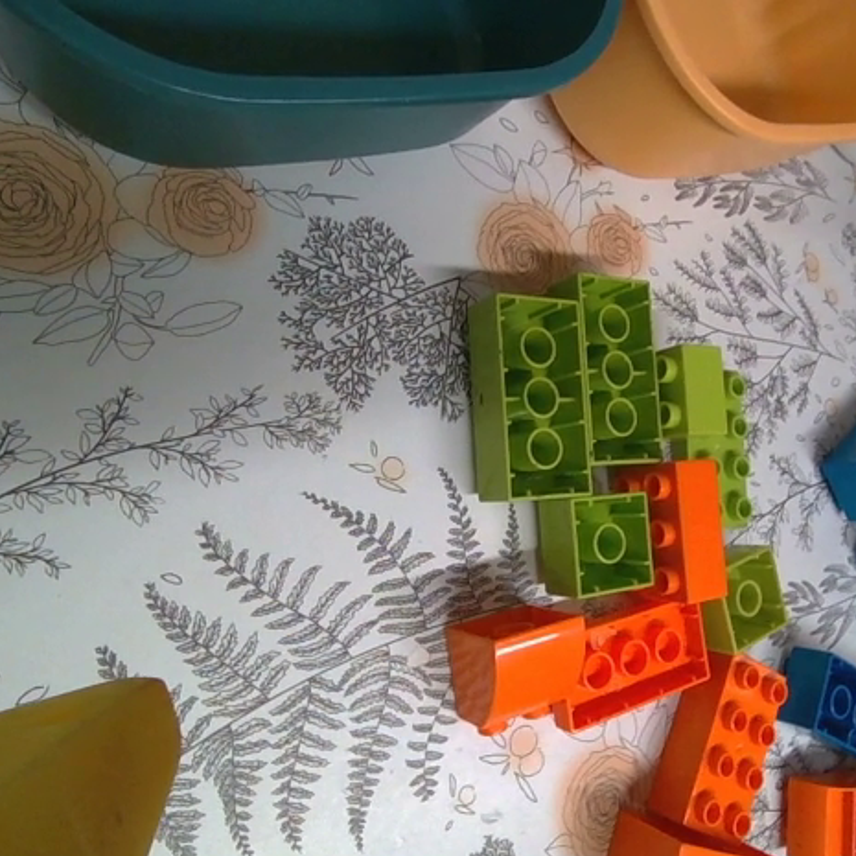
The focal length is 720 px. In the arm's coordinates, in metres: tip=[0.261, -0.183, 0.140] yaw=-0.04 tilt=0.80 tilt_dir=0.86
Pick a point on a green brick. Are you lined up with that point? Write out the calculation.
Green brick: pixel (595, 538)
Where the gripper would land if it went straight down: (286, 624)
Error right in the picture: about 0.091 m
Error up in the picture: about 0.023 m
Picture right, in the arm's axes = (cos(yaw), sin(yaw)) = (cos(-0.04), sin(-0.04)) = (0.999, -0.040)
Picture up, in the arm's axes = (-sin(yaw), cos(yaw)) = (0.040, 0.999)
Move = error right * picture right + error up * picture up = 0.091 * (0.999, -0.040) + 0.023 * (0.040, 0.999) = (0.092, 0.019) m
New position = tip + move = (0.261, -0.183) + (0.092, 0.019) = (0.353, -0.164) m
Distance to move = sqrt(0.092^2 + 0.019^2) = 0.094 m
Lined up (within 0.02 m)? 0.094 >= 0.02, so no
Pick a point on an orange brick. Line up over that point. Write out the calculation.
Orange brick: pixel (709, 777)
Where the gripper would land if it went straight down: (286, 624)
Error right in the picture: about 0.144 m
Error up in the picture: about -0.060 m
Picture right, in the arm's axes = (cos(yaw), sin(yaw)) = (cos(-0.04), sin(-0.04)) = (0.999, -0.040)
Picture up, in the arm's axes = (-sin(yaw), cos(yaw)) = (0.040, 0.999)
Move = error right * picture right + error up * picture up = 0.144 * (0.999, -0.040) + (-0.060) * (0.040, 0.999) = (0.141, -0.066) m
New position = tip + move = (0.261, -0.183) + (0.141, -0.066) = (0.402, -0.249) m
Distance to move = sqrt(0.141^2 + (-0.066)^2) = 0.156 m
Already lined up (within 0.02 m)? 0.156 >= 0.02, so no
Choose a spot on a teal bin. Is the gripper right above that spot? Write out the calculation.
Teal bin: pixel (170, 81)
Where the gripper would land if it went straight down: (286, 624)
Error right in the picture: about -0.043 m
Error up in the picture: about 0.106 m
Picture right, in the arm's axes = (cos(yaw), sin(yaw)) = (cos(-0.04), sin(-0.04)) = (0.999, -0.040)
Picture up, in the arm's axes = (-sin(yaw), cos(yaw)) = (0.040, 0.999)
Move = error right * picture right + error up * picture up = -0.043 * (0.999, -0.040) + 0.106 * (0.040, 0.999) = (-0.039, 0.108) m
New position = tip + move = (0.261, -0.183) + (-0.039, 0.108) = (0.222, -0.075) m
Distance to move = sqrt((-0.039)^2 + 0.108^2) = 0.115 m
Lined up (within 0.02 m)? 0.115 >= 0.02, so no
